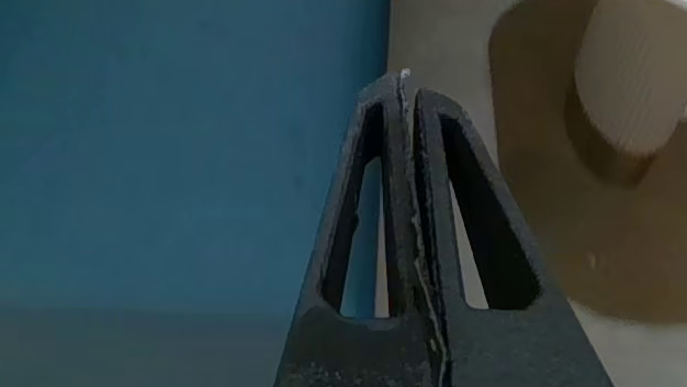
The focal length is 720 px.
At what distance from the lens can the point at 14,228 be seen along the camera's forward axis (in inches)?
23.63

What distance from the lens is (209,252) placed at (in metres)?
0.585

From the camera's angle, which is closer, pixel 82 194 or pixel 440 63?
pixel 82 194

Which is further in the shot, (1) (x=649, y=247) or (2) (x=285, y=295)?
(1) (x=649, y=247)

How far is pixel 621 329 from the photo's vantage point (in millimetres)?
954

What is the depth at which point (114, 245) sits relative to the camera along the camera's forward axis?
587 mm

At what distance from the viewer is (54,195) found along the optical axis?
61.8cm

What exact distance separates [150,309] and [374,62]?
0.333m

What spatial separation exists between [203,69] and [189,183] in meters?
0.142

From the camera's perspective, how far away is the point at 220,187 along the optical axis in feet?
2.044

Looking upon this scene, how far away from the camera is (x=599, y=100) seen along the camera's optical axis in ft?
3.285

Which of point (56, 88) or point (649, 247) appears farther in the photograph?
point (649, 247)

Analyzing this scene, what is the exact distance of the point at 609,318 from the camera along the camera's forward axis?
0.959 m

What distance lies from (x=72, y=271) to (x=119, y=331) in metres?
0.068

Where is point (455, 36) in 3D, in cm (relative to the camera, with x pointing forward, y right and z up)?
(126.5, 20.2, 28.2)

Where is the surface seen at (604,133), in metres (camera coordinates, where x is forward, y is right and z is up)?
(1.013, 0.370, 0.086)

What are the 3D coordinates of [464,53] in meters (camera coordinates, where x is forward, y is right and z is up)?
(1.239, 0.213, 0.246)

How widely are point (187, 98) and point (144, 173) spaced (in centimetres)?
9.5

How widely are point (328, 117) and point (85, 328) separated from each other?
0.923 feet

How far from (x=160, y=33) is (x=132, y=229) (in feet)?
0.808

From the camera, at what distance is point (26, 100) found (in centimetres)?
69.7
